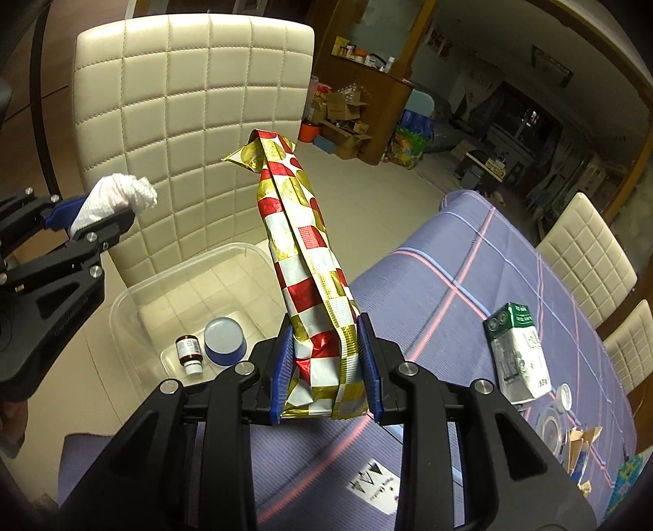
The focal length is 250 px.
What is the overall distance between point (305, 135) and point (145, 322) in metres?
2.16

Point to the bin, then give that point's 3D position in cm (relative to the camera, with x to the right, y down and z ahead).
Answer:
[137, 289], at (-26.4, 3.9, 28.0)

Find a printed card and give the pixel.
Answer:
(374, 483)

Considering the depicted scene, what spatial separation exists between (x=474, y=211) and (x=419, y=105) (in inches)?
93.85

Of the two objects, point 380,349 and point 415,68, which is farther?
point 415,68

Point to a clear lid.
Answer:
(550,428)

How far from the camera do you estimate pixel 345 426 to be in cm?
13.3

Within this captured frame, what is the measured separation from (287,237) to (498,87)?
628.4 centimetres

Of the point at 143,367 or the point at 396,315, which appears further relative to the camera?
the point at 143,367

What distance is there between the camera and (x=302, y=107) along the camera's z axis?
399 millimetres

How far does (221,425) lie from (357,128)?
2.29 m

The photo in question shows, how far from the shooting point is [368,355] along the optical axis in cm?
8.4

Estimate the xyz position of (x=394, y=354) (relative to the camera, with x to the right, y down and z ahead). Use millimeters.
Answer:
(25, 34, 86)

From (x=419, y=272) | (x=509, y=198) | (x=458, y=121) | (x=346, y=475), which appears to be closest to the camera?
(x=346, y=475)

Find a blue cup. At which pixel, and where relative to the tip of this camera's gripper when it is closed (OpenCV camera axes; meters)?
(224, 341), offset (-0.172, 0.097, 0.258)

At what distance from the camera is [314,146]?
2158 mm

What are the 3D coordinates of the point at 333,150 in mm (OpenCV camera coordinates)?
(71, -1004, 2116)

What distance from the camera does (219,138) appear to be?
1.102ft

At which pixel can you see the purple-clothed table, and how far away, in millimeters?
(449,310), 225 millimeters

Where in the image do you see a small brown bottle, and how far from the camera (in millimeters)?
[188, 351], 359 millimeters

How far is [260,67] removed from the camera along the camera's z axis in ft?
0.96

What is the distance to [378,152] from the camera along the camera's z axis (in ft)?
7.07

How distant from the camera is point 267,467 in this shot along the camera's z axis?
10.5 cm
